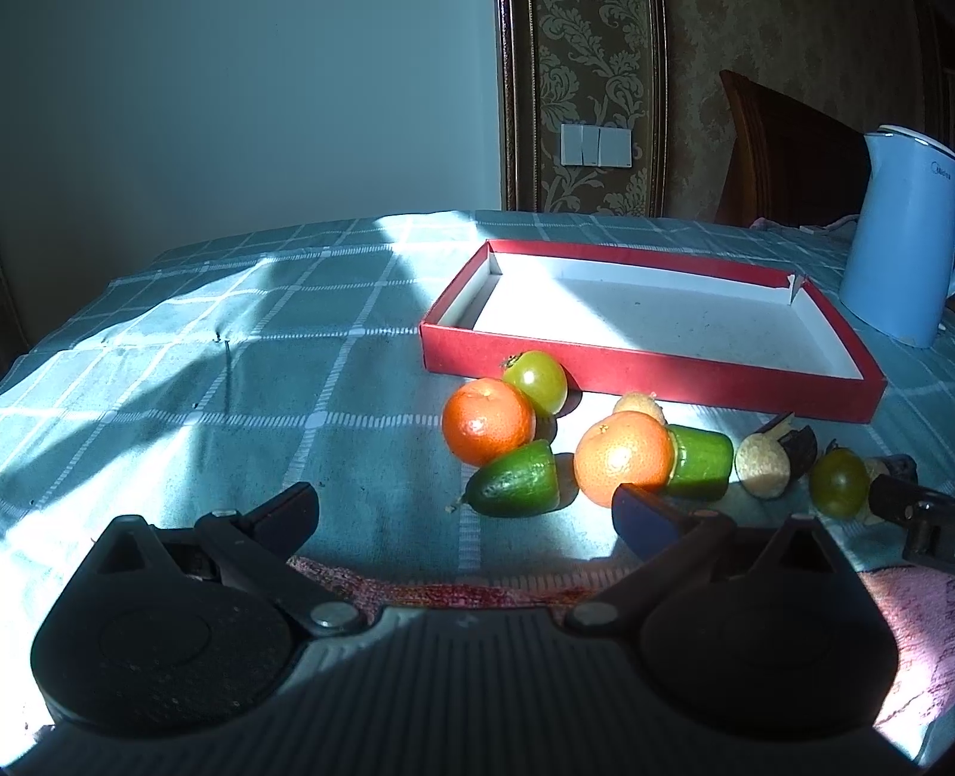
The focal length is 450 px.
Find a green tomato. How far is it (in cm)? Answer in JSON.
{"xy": [532, 373], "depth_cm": 22.6}
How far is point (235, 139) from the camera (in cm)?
70.0
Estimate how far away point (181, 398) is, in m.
0.265
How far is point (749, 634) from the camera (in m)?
0.047
